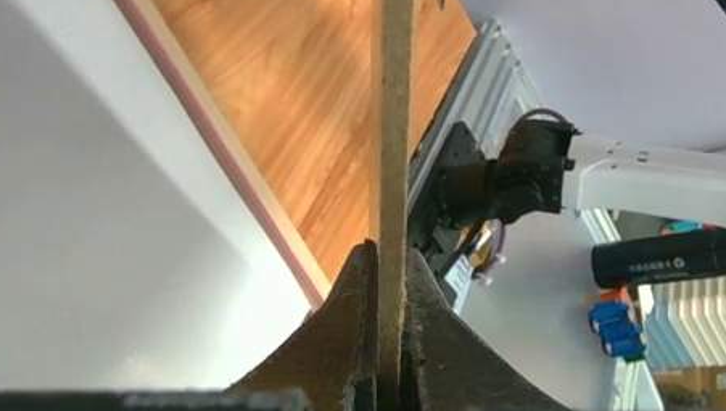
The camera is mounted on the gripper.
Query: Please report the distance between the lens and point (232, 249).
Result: 51.7 centimetres
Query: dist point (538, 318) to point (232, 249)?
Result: 48.7 centimetres
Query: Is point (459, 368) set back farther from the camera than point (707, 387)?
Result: no
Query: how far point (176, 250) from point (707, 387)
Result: 392.1 centimetres
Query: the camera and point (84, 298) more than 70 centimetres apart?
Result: no
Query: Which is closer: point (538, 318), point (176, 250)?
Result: point (176, 250)
